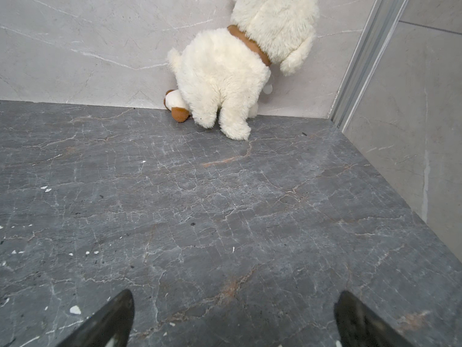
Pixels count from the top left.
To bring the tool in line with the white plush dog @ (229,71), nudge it left.
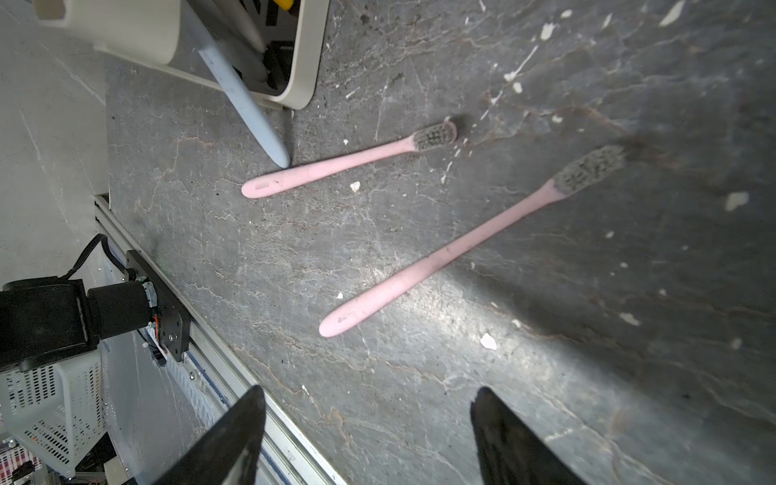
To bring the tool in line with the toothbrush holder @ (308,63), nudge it left.
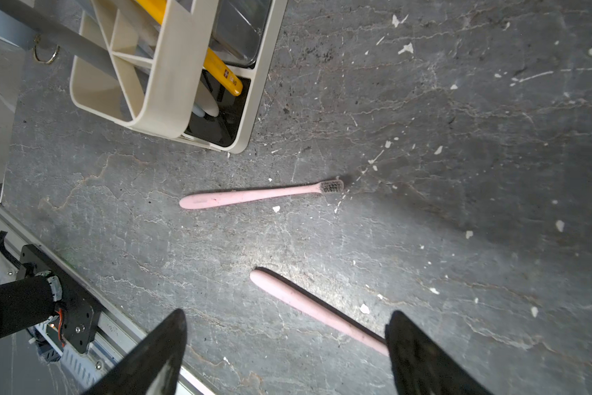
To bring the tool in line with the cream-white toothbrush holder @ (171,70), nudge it left.
